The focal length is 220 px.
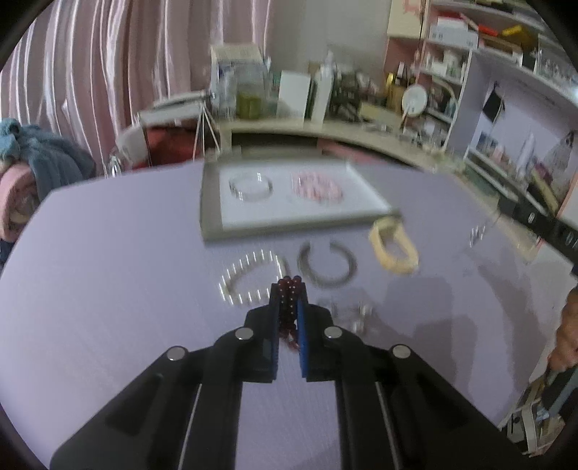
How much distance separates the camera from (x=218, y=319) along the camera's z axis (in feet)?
0.64

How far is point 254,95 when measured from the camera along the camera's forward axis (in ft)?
2.10

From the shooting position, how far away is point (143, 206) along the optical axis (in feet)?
0.98

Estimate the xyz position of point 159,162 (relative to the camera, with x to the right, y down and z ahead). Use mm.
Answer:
(-422, -241, 614)

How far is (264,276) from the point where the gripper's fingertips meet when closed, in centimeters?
11.0

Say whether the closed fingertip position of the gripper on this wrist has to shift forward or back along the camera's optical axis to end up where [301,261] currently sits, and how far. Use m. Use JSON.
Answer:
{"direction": "forward", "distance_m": 0.126}

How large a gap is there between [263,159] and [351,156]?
478mm

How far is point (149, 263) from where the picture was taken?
22.6 centimetres

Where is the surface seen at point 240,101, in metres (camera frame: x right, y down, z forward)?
(-0.162, -0.452, 0.635)

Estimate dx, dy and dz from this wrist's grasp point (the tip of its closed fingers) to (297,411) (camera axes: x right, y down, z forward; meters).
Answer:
(0.008, 0.108, 0.009)

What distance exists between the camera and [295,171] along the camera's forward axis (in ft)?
1.35

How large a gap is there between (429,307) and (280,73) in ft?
2.73

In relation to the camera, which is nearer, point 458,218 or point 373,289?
point 373,289

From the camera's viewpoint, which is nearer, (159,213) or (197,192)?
(159,213)

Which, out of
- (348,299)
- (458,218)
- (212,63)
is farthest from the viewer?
(212,63)

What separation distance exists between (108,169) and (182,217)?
64.3 cm

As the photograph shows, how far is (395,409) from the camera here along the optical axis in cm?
4.2

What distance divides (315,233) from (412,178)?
0.38m

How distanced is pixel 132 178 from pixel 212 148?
1.183 feet

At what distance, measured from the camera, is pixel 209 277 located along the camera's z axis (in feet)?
0.75

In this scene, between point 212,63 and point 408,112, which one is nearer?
point 212,63

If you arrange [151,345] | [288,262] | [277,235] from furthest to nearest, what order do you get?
[277,235] → [288,262] → [151,345]

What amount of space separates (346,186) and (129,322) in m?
0.40

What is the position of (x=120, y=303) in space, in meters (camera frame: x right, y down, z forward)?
(-0.183, 0.073, 0.182)

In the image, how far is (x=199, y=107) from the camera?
0.53m

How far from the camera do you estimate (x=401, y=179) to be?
47.4cm

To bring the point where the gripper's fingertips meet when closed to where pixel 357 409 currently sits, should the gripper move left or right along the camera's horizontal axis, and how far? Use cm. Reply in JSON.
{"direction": "right", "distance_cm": 1.7}
